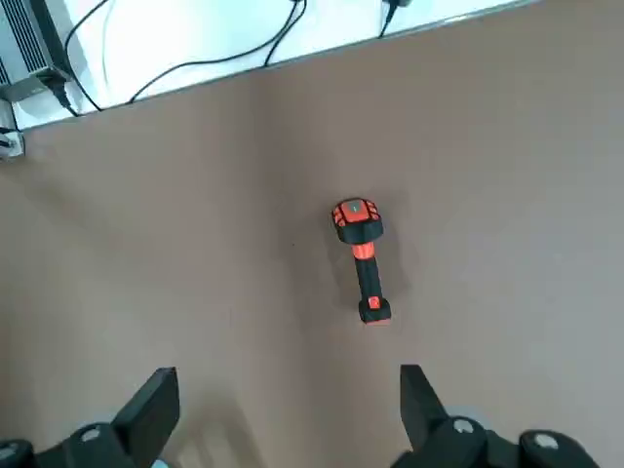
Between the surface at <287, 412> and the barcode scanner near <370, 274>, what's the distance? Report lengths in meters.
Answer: 0.292 m
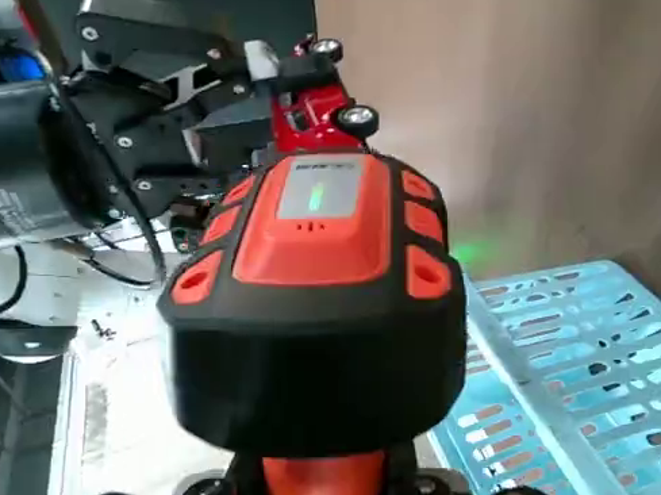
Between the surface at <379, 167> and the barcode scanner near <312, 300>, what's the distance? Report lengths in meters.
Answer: 0.057 m
